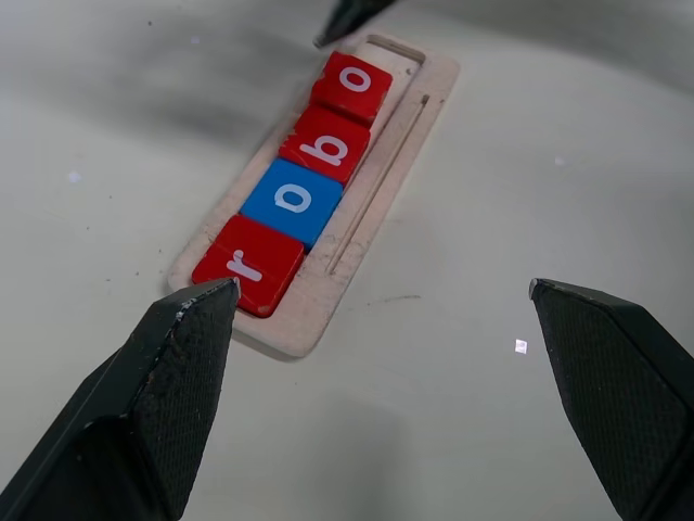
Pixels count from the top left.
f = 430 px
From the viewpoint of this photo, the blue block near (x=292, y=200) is 16.6 centimeters away.
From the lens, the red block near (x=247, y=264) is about 15.3 centimeters away.
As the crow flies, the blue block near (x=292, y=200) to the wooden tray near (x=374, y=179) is 3.7 centimeters.
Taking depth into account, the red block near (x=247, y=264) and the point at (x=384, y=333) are 5.5 centimeters apart.
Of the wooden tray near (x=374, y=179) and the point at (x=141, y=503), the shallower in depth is the point at (x=141, y=503).
